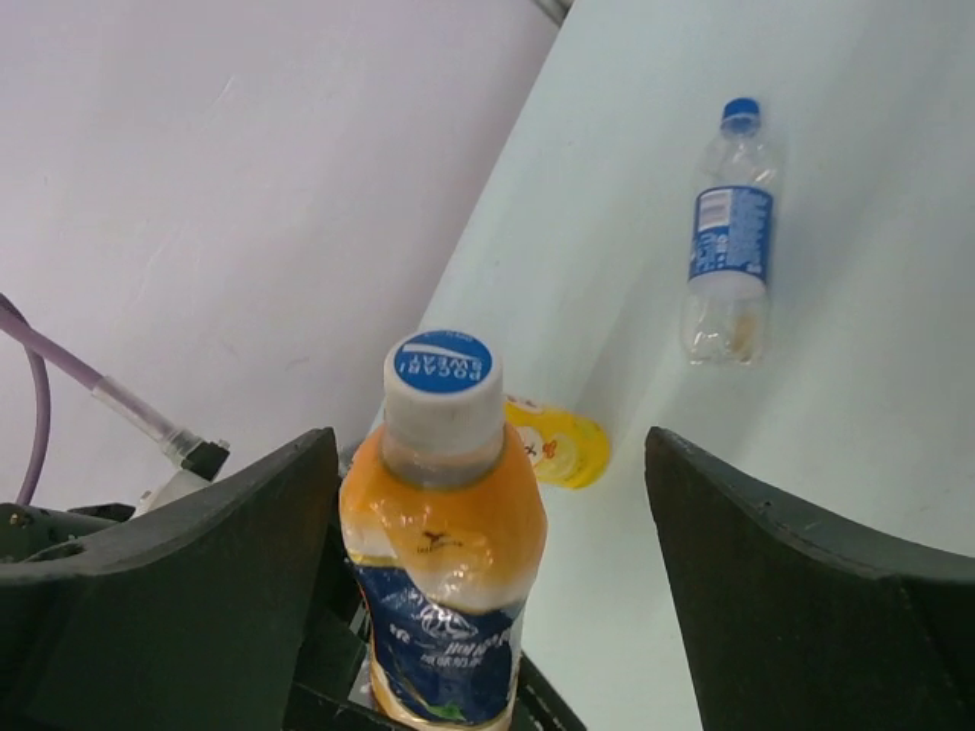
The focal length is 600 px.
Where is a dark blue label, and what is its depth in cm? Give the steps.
Pixel: (733, 217)
Edges: (694, 230), (770, 236)
Span in the image = sqrt((770 - 694)**2 + (236 - 230)**2) = 76 px
Actual span ~ 5.8 cm
Distance = focal length * actual span / span in the image = 600 * 5.8 / 76 = 45.8 cm
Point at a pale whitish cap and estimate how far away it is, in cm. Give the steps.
Pixel: (442, 373)
Edges: (444, 331), (444, 454)
Span in the image = 454 - 331 = 123 px
Actual span ~ 3.1 cm
Distance = focal length * actual span / span in the image = 600 * 3.1 / 123 = 15.1 cm
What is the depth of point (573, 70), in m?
0.751
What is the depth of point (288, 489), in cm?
11.3
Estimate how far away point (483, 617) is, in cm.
17.0
